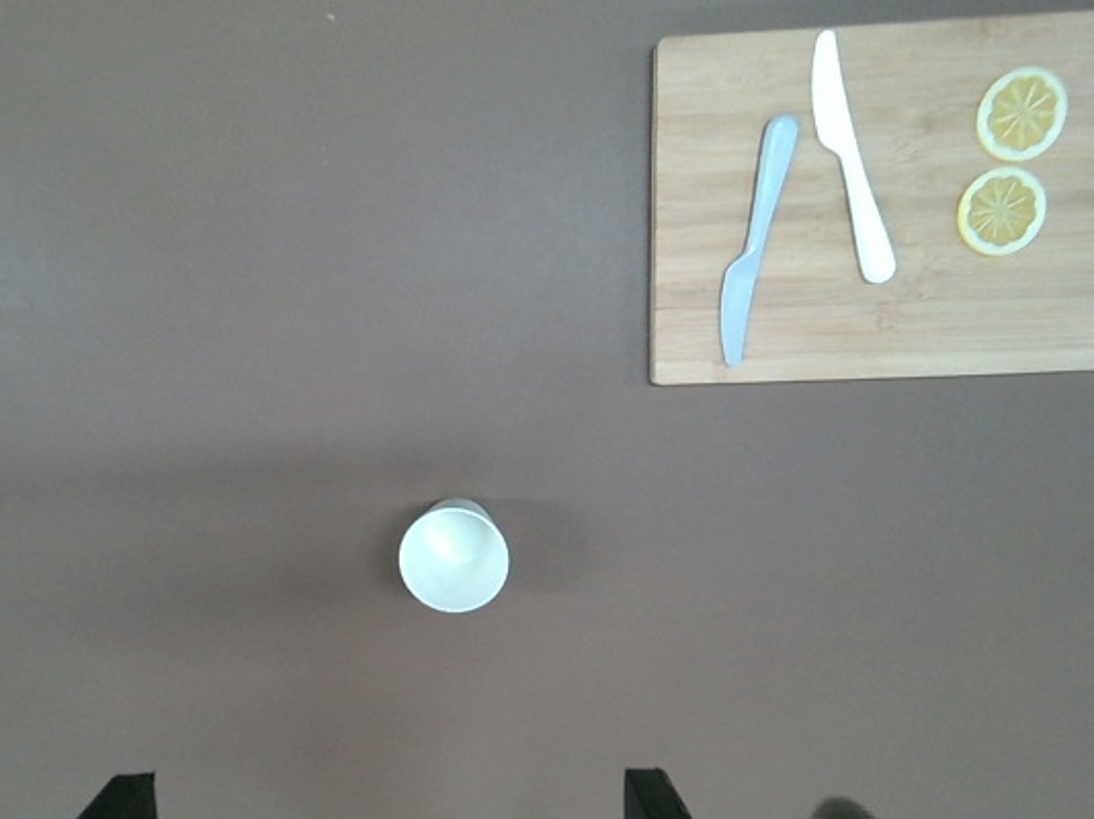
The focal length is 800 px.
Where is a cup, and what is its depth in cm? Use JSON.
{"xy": [453, 557], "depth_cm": 56.9}
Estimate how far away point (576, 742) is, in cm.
66.7
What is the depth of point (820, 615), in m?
0.633
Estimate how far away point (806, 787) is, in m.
0.664
